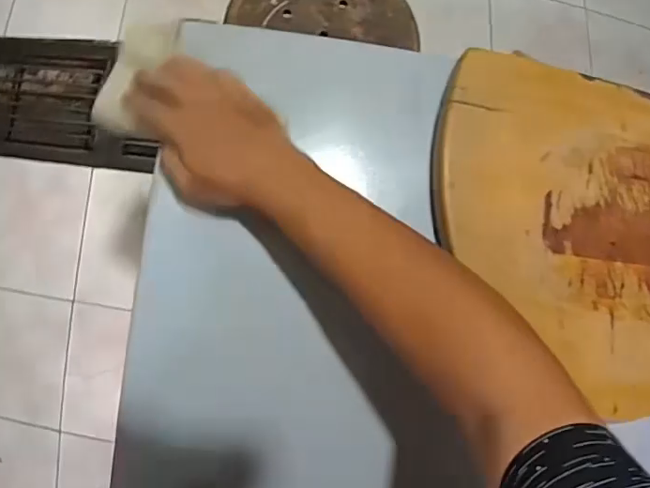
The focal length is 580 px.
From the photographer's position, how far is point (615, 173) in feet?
1.62

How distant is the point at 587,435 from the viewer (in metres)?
0.28

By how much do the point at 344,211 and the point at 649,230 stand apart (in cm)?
31.7

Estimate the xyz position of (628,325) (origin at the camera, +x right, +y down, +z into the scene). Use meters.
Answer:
(0.287, 0.081, 0.486)

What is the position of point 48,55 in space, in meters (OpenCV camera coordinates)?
(-0.685, -0.468, 1.266)

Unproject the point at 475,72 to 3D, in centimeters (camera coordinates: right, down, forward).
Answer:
(13.8, -15.0, 48.8)

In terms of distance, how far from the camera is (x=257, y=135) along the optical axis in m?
0.42

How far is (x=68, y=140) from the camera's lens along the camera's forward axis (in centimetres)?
118.3

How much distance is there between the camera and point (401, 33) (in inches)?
30.97

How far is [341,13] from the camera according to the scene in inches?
30.48

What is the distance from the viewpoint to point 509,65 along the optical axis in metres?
0.50

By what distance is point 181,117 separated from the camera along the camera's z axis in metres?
0.42

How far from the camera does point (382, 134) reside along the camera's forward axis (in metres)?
1.40
